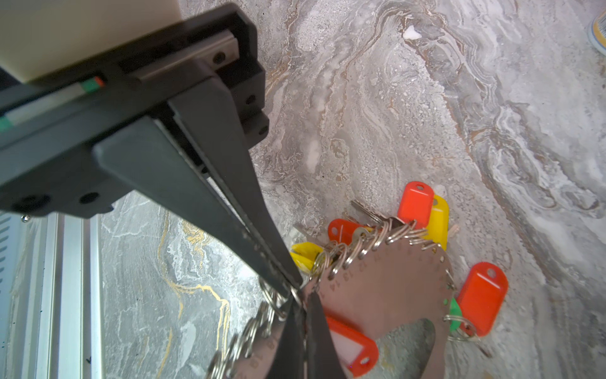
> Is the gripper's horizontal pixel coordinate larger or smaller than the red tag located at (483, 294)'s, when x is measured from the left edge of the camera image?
Smaller
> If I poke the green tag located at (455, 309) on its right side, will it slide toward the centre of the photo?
Yes
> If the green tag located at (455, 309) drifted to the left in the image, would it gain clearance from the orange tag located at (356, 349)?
No
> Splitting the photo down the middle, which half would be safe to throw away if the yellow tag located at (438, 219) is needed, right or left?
Left
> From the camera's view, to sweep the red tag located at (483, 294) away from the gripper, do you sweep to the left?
No
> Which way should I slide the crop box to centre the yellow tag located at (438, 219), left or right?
Right
